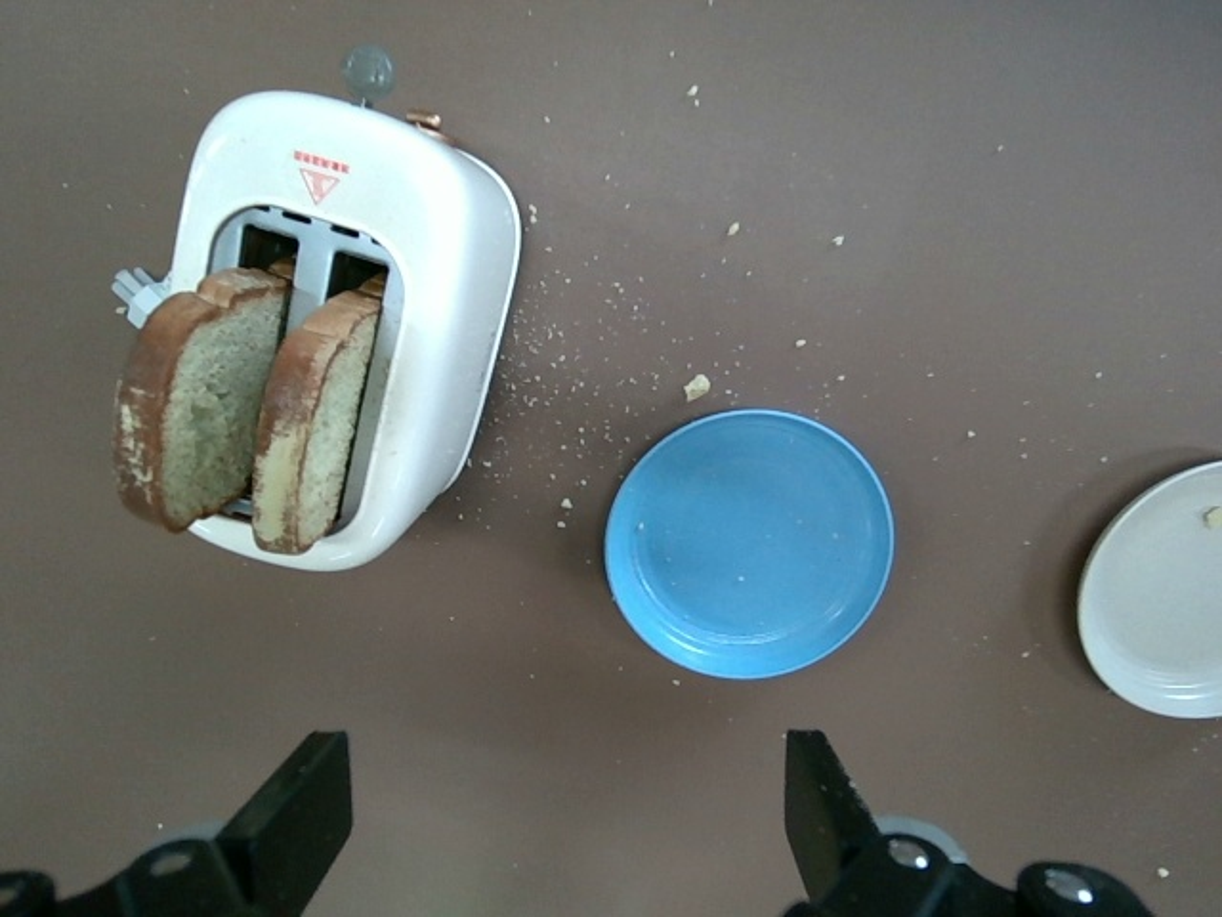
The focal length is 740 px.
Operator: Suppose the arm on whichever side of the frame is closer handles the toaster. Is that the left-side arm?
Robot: Yes
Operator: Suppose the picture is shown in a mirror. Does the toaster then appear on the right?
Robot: Yes
